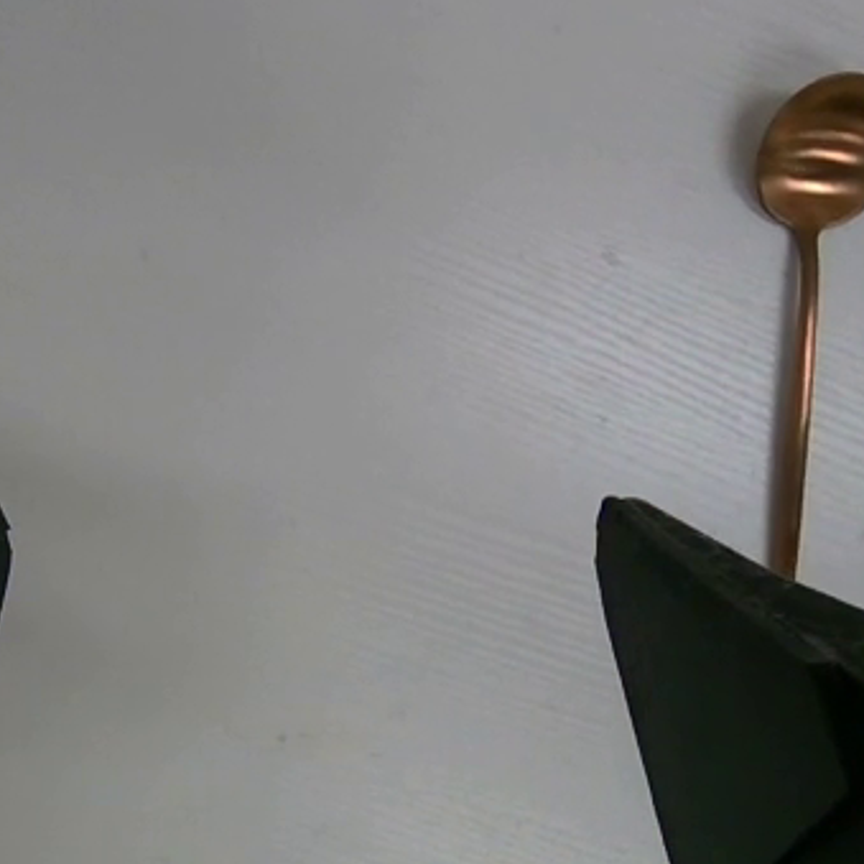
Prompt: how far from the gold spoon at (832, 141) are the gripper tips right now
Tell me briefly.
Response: Around 25.1 cm, I'd say.

